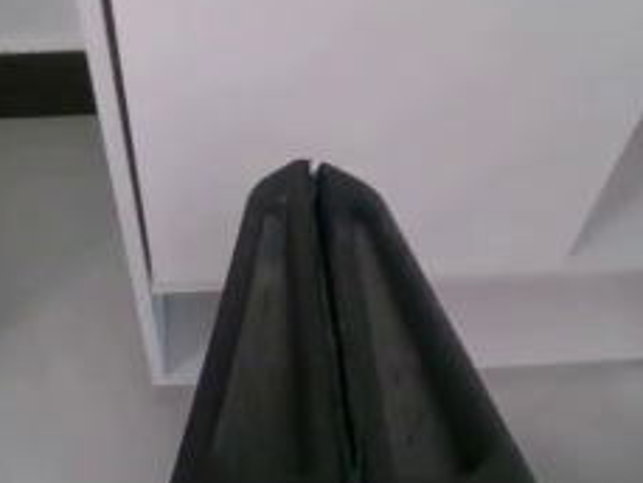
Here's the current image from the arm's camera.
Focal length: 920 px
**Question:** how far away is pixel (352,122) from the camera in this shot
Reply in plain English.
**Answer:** Roughly 42.2 centimeters.

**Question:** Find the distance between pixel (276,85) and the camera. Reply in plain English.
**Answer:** Pixel (276,85) sits about 39.8 centimeters away.

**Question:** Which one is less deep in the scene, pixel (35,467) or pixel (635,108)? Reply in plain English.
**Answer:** I'd say pixel (635,108).

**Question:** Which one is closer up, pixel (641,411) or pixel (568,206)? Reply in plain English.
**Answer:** The closer one is pixel (568,206).

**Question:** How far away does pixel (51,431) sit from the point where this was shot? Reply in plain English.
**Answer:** It's about 60.3 centimeters away.

